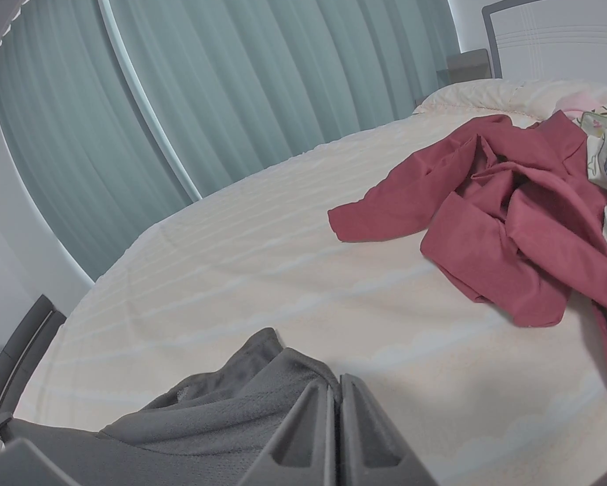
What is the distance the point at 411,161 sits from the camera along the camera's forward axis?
0.33 meters

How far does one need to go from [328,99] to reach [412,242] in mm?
1196

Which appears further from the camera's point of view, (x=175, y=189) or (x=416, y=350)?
(x=175, y=189)

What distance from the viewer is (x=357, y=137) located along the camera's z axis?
814mm

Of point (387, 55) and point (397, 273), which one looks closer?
point (397, 273)

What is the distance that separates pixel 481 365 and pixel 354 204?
0.19m

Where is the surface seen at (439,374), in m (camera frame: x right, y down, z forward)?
(0.084, 0.082, 0.113)

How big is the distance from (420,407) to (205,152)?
4.849ft

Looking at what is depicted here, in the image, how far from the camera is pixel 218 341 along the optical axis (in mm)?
224

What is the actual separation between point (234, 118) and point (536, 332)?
1424 millimetres

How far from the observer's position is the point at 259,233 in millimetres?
410

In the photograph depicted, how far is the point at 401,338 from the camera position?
0.479 ft

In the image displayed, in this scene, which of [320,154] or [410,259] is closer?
[410,259]

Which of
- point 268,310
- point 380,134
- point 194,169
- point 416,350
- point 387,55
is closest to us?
point 416,350

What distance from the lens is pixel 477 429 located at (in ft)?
0.25

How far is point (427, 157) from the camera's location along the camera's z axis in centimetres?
31.5

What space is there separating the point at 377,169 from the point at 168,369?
1.568 feet

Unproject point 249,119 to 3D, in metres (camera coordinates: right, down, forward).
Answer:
(-0.305, -0.681, 1.184)

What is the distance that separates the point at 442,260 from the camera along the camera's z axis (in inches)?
6.62

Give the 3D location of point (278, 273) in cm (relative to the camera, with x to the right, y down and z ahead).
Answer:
(-3.1, 3.8, 28.0)

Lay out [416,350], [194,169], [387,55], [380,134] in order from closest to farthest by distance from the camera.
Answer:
[416,350], [380,134], [387,55], [194,169]

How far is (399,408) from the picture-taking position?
0.355ft

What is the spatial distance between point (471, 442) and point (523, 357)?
63 millimetres
